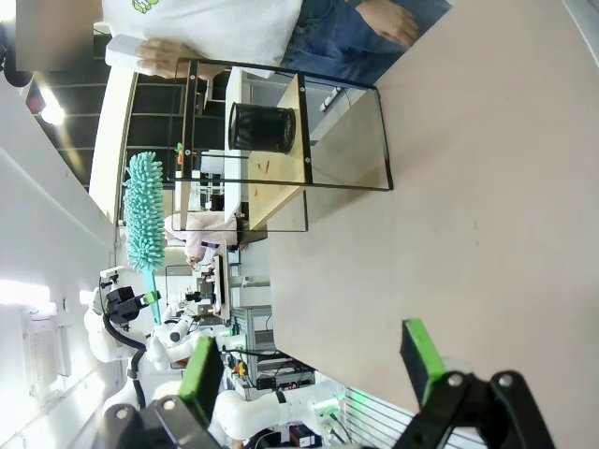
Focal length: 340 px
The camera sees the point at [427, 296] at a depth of 47 cm.
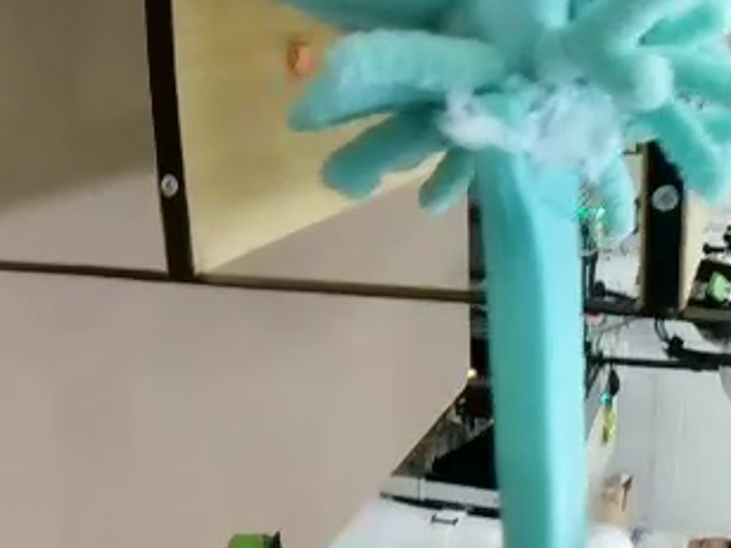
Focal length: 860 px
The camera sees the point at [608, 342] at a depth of 270 cm.
